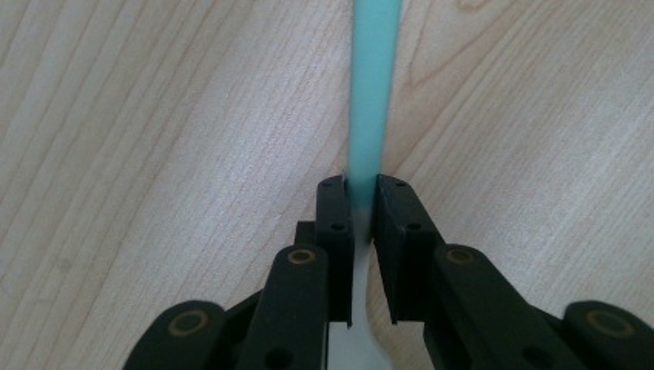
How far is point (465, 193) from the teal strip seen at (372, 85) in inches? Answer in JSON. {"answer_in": 1.9}
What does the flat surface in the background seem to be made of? Wood or wood-look laminate
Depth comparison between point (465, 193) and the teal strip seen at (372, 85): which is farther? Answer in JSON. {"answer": "point (465, 193)"}
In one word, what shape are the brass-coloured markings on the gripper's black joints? Rings
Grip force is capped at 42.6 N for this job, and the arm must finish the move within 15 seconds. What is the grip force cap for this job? 42.6 N
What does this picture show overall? A black two-fingered gripper is closed around a long, slim object that is teal at one end and white at the other, above a pale surface.
